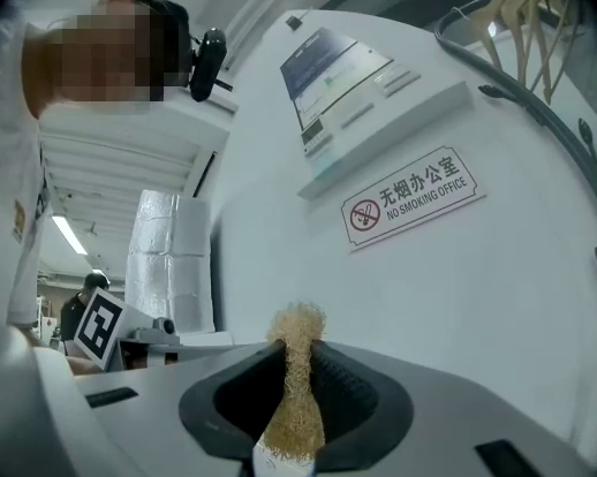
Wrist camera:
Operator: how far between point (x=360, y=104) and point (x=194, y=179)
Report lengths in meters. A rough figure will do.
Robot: 1.82 m
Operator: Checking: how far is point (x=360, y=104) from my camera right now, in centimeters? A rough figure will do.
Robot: 33 cm
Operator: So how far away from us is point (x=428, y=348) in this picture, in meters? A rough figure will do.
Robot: 0.20 m
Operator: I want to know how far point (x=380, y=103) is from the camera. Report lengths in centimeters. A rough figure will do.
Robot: 29 cm
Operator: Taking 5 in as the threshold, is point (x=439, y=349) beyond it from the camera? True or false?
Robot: true
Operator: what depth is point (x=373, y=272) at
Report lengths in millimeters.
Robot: 301 mm
